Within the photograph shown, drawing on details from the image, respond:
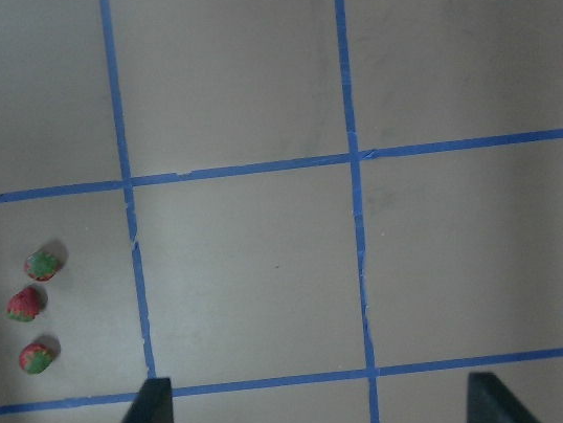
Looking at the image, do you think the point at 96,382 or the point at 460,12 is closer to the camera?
the point at 460,12

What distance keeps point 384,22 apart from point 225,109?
7.38 inches

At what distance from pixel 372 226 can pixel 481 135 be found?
0.490 feet

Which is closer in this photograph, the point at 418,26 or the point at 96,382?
the point at 418,26

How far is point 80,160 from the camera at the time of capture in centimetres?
51.6

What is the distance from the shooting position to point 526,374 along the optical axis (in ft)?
1.751

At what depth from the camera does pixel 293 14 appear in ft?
1.648

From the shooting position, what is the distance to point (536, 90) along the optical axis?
0.508 metres

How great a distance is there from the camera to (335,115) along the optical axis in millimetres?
511

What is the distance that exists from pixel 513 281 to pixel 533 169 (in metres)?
0.122

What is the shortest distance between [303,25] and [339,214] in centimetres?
20.0

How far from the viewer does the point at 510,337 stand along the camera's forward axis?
20.86 inches

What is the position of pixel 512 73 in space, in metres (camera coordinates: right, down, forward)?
(0.240, -0.143, 0.506)

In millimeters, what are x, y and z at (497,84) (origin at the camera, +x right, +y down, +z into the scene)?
(225, -133, 507)

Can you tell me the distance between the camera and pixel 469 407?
0.472ft

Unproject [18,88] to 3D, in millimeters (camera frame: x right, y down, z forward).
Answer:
(-277, -130, 510)

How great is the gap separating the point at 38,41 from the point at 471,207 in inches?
19.25

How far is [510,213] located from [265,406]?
33.9 cm

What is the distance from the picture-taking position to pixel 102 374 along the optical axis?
53.5 centimetres

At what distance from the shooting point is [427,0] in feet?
1.641
